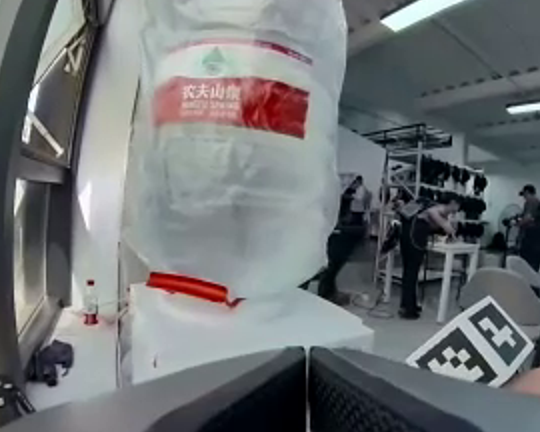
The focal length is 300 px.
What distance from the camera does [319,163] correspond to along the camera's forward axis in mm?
355

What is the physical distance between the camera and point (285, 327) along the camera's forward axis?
0.367m

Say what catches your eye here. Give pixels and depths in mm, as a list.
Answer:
- bottle (239, 135): 301 mm

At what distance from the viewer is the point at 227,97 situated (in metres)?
0.301

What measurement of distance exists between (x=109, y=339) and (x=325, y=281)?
1.212 m

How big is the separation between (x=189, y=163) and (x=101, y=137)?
1.434m

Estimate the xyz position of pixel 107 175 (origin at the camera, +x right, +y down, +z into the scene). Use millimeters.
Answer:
(-842, -203, 1475)

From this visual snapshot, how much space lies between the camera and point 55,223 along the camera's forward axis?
1.374 m

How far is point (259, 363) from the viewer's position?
0.098 m

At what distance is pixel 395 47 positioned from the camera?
111.44 inches

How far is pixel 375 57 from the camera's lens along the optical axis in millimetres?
3098

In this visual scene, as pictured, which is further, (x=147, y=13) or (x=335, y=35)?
(x=335, y=35)

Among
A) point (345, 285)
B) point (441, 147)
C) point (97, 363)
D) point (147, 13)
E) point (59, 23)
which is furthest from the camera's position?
point (441, 147)

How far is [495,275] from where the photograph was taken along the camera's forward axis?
3.945 feet

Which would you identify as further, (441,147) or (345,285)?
(441,147)

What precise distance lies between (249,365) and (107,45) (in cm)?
185.9

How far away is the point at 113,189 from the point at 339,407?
1.644 m

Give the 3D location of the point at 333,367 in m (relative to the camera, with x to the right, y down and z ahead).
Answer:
(0.020, 0.051, 0.095)
